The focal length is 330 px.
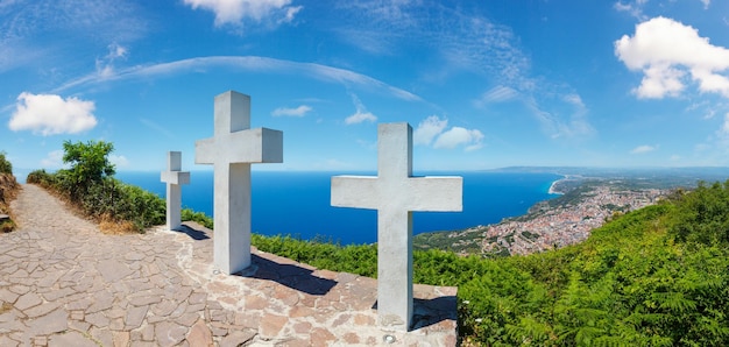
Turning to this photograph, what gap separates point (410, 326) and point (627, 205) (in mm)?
31020

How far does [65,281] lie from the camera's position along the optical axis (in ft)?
16.6

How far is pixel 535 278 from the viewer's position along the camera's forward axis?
8219 millimetres

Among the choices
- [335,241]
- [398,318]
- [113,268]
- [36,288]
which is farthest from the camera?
[335,241]

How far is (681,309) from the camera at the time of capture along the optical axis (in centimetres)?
340

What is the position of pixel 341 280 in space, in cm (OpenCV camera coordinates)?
(-38, 178, 545)

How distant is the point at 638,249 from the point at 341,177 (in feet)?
25.4

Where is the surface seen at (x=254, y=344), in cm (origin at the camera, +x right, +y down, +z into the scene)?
(-125, 194, 371)

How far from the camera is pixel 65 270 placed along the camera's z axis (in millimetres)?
5430

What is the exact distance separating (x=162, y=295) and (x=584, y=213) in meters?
30.3

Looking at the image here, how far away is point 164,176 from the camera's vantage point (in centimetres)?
926

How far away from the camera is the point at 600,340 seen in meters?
2.84

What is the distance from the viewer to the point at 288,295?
484cm

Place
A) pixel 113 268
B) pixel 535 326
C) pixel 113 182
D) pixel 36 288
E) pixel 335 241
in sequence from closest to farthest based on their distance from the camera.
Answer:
pixel 535 326 < pixel 36 288 < pixel 113 268 < pixel 335 241 < pixel 113 182

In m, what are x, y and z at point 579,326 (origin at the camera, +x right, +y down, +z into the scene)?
(2.24, 1.60, 3.41)

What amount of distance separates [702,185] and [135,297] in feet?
66.5

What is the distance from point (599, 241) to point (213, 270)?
14036 millimetres

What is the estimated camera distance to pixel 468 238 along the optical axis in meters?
24.2

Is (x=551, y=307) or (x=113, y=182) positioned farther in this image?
(x=113, y=182)

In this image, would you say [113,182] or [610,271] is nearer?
[610,271]

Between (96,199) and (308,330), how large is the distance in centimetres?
1002

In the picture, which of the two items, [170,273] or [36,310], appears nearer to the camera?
[36,310]

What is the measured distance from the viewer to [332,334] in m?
3.85
